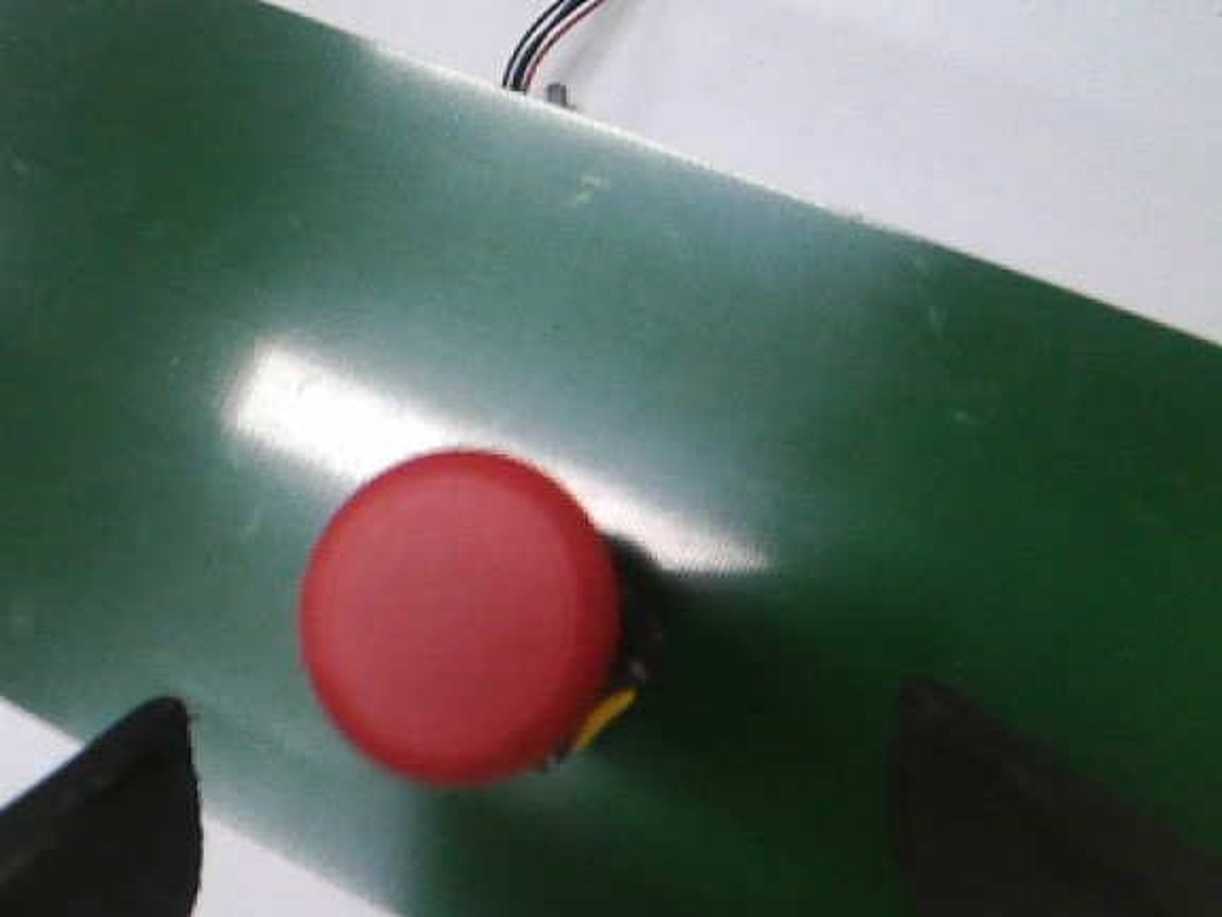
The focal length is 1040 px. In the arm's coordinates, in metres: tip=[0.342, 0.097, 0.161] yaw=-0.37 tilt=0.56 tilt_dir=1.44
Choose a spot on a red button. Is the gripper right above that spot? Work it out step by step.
Red button: at (461, 589)
Where the gripper would land: (562, 771)
Error right in the image ≈ -0.008 m
Error up in the image ≈ 0.020 m
Image right, in the arm's axes = (cos(yaw), sin(yaw)) = (cos(-0.37), sin(-0.37)) = (0.932, -0.362)
Image up, in the arm's axes = (-sin(yaw), cos(yaw)) = (0.362, 0.932)
Move = error right * image right + error up * image up = -0.008 * (0.932, -0.362) + 0.020 * (0.362, 0.932) = (0.000, 0.022) m
Goal = tip + move = (0.342, 0.097) + (0.000, 0.022) = (0.342, 0.119) m
Length of the move = sqrt(0.000^2 + 0.022^2) = 0.022 m
Lined up (within 0.02 m)? 0.022 >= 0.02, so no
